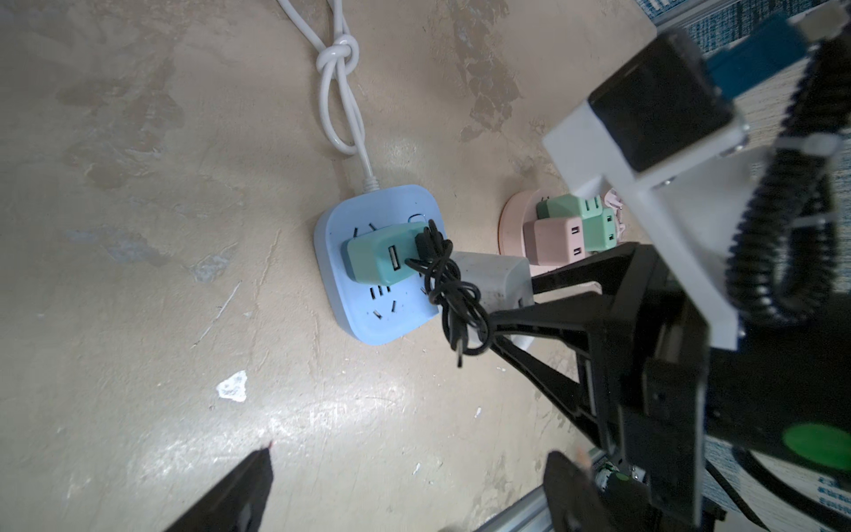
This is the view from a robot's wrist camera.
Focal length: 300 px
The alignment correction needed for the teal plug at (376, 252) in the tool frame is 2 centimeters to the left and 1 centimeter up.
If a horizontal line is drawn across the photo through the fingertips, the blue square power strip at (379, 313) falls above it.
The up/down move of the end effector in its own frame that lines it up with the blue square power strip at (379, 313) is 4 centimeters down.
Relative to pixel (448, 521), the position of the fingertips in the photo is higher.
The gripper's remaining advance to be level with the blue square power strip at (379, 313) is 11 centimeters.
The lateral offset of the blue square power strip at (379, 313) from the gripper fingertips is 2 centimeters to the left.
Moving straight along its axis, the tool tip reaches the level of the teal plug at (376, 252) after 9 centimeters.
